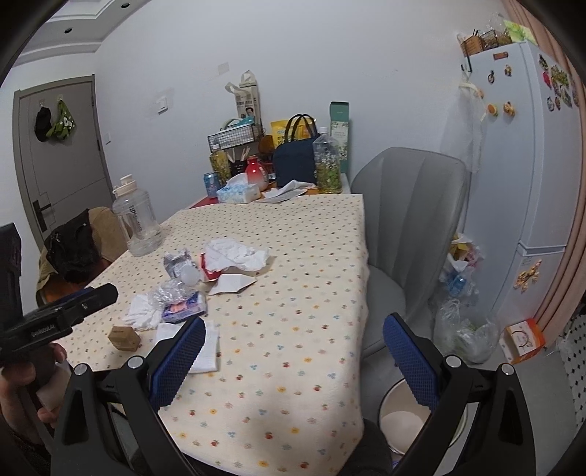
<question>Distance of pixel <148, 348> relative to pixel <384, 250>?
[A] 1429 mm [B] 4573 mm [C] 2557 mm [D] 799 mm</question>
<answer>D</answer>
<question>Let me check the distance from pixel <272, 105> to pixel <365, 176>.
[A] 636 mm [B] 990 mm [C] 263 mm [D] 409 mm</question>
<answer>A</answer>
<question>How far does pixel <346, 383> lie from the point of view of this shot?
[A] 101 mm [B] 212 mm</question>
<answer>B</answer>
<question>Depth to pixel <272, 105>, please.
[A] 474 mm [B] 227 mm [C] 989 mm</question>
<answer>C</answer>
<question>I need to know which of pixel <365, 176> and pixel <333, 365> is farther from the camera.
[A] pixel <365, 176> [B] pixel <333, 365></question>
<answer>A</answer>
